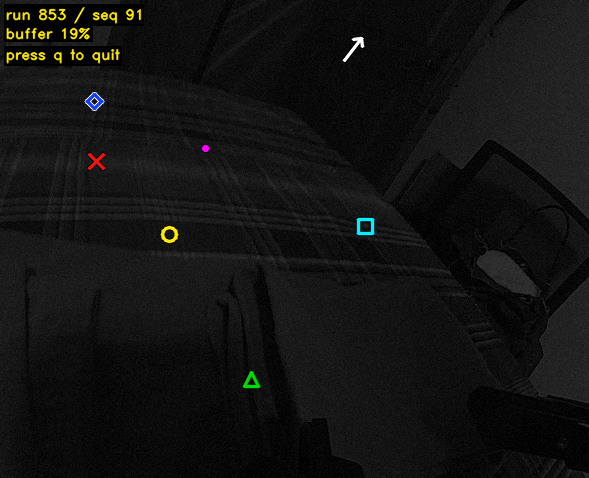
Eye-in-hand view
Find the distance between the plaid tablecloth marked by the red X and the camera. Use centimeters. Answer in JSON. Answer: {"estimate_cm": 27.9}
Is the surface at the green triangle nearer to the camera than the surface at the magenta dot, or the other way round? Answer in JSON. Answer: {"estimate": "surface at the green triangle"}
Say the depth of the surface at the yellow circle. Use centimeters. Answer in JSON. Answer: {"estimate_cm": 23.8}
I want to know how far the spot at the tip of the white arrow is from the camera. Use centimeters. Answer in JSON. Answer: {"estimate_cm": 120.5}
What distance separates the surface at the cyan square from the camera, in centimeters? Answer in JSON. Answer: {"estimate_cm": 38.5}
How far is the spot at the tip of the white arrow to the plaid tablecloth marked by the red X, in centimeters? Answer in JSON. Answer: {"estimate_cm": 121.3}
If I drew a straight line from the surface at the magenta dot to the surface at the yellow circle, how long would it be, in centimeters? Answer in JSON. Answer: {"estimate_cm": 17.1}
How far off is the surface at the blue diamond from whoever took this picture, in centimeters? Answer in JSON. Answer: {"estimate_cm": 39.6}
